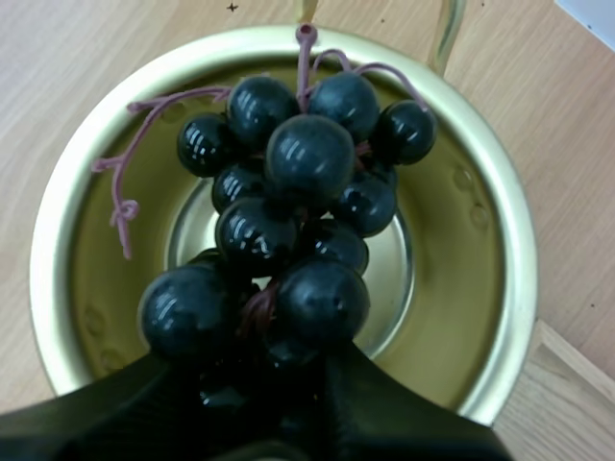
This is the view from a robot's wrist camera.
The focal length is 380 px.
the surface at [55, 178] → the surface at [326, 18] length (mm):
154
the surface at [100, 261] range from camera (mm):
132
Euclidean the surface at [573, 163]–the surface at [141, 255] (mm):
224
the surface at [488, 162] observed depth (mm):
125
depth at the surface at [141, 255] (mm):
161
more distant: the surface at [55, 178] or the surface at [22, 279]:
surface at [22, 279]
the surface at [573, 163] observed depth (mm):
201
